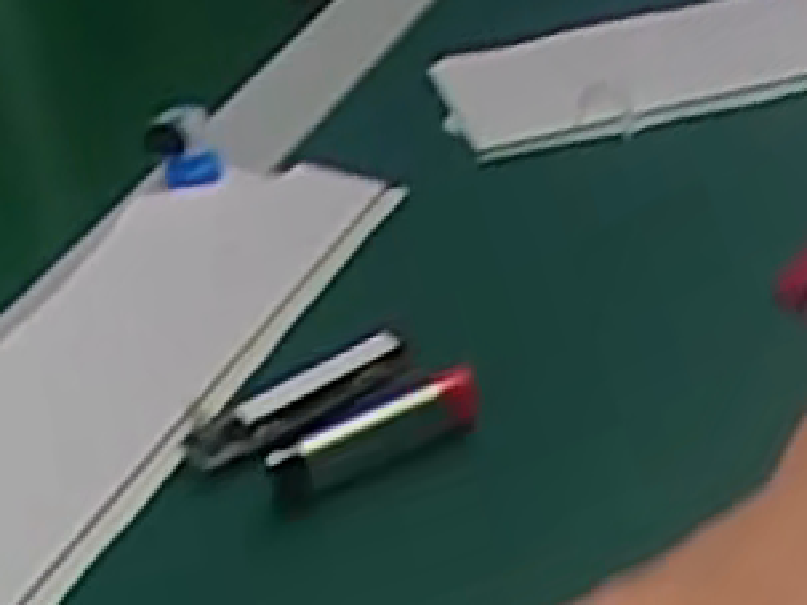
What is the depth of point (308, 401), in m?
0.445
